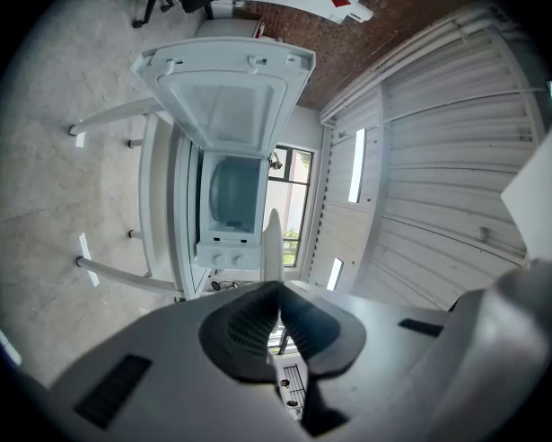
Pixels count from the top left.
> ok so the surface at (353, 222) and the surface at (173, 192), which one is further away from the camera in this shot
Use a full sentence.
Of the pair the surface at (353, 222) and the surface at (173, 192), the one farther out is the surface at (353, 222).
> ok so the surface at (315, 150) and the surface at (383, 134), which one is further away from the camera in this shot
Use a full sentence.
Of the pair the surface at (315, 150) and the surface at (383, 134), the one farther out is the surface at (315, 150).
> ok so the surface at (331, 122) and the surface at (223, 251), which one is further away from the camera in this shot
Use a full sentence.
Of the pair the surface at (331, 122) and the surface at (223, 251), the one farther out is the surface at (331, 122).
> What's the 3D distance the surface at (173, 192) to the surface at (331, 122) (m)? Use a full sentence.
A straight line from the surface at (173, 192) to the surface at (331, 122) would be 3.61 metres long.
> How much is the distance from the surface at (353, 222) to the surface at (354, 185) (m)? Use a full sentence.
The surface at (353, 222) and the surface at (354, 185) sit about 0.73 metres from each other.
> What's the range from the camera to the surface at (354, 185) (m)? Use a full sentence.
The surface at (354, 185) is at a depth of 1.77 metres.
